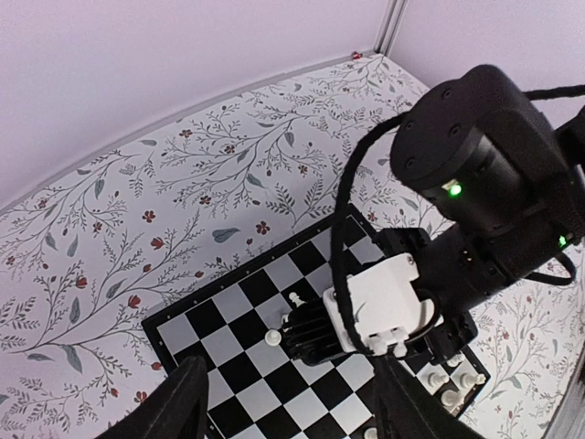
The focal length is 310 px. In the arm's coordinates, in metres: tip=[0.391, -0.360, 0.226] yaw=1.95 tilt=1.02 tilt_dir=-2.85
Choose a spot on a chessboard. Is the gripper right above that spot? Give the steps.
Chessboard: pixel (267, 393)
Going straight down, the gripper lands at: (262, 385)
Gap right in the image ~ 0.005 m
Gap up in the image ~ -0.007 m
Image right, in the arm's axes = (cos(yaw), sin(yaw)) = (cos(1.95), sin(1.95)) = (-0.370, 0.929)
Image up, in the arm's axes = (-sin(yaw), cos(yaw)) = (-0.929, -0.370)
Move = gap right * image right + gap up * image up = 0.005 * (-0.370, 0.929) + (-0.007) * (-0.929, -0.370) = (0.005, 0.007) m
New position = tip + move = (0.391, -0.360) + (0.005, 0.007) = (0.396, -0.353) m
Length of the move = sqrt(0.005**2 + 0.007**2) = 0.009 m
Lined up (within 0.02 m)? 0.009 < 0.02, so yes
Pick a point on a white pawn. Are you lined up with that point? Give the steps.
White pawn: pixel (468, 380)
Going straight down, the gripper lands at: (262, 385)
Gap right in the image ~ 0.227 m
Gap up in the image ~ -0.013 m
Image right, in the arm's axes = (cos(yaw), sin(yaw)) = (cos(1.95), sin(1.95)) = (-0.370, 0.929)
Image up, in the arm's axes = (-sin(yaw), cos(yaw)) = (-0.929, -0.370)
Move = gap right * image right + gap up * image up = 0.227 * (-0.370, 0.929) + (-0.013) * (-0.929, -0.370) = (-0.072, 0.216) m
New position = tip + move = (0.391, -0.360) + (-0.072, 0.216) = (0.319, -0.144) m
Length of the move = sqrt((-0.072)**2 + 0.216**2) = 0.228 m
Lined up (within 0.02 m)? 0.228 >= 0.02, so no
